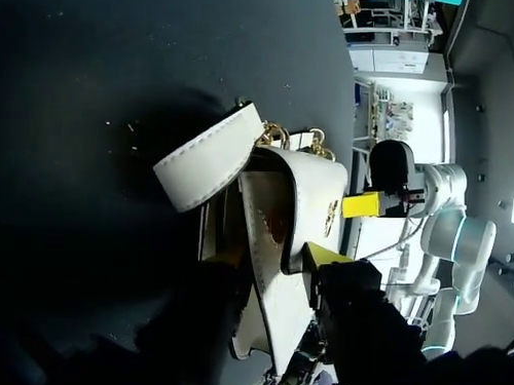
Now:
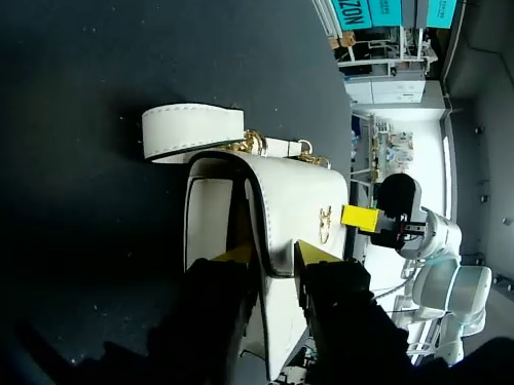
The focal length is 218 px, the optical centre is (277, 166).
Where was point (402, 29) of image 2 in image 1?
[407, 0]
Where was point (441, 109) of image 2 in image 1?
[443, 82]
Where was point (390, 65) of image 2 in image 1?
[393, 34]
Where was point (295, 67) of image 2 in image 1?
[305, 37]
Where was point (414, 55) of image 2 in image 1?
[418, 27]
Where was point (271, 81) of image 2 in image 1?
[281, 54]
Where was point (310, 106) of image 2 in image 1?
[319, 78]
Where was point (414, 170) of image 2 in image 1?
[413, 142]
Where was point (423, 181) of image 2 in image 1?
[421, 152]
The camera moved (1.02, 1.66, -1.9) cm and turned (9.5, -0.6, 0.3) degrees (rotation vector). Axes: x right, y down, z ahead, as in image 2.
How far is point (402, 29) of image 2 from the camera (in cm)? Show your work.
Match in image 1: (407, 0)
Lens distortion: too large to triangulate
Estimated depth ~ 229.3 cm
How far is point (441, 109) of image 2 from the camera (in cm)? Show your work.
Match in image 1: (443, 82)
Lens distortion: too large to triangulate
Estimated depth ~ 387.7 cm
